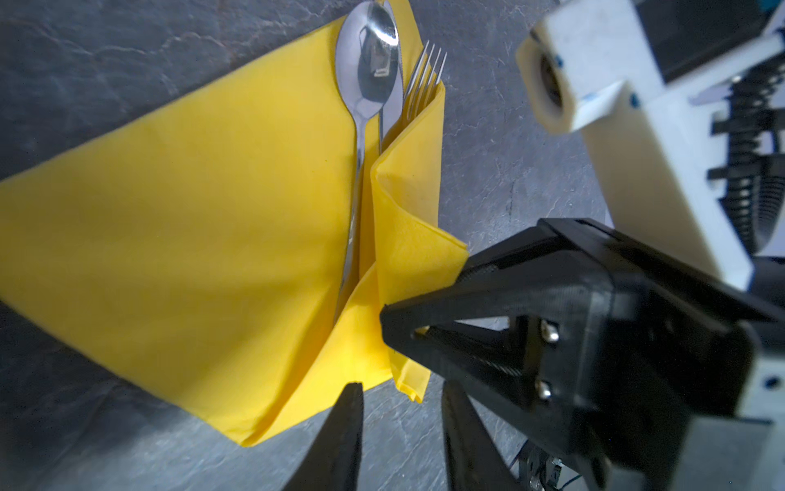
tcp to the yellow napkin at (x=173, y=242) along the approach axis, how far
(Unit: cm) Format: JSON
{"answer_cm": 2.6}
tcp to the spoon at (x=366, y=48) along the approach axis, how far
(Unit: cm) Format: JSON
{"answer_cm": 10.0}
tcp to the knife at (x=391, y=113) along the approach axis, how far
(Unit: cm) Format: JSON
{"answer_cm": 10.7}
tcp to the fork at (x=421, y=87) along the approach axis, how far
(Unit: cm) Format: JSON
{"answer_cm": 12.9}
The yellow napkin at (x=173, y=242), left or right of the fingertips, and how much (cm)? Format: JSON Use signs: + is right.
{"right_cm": -7.7}
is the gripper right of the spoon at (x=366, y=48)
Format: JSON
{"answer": true}
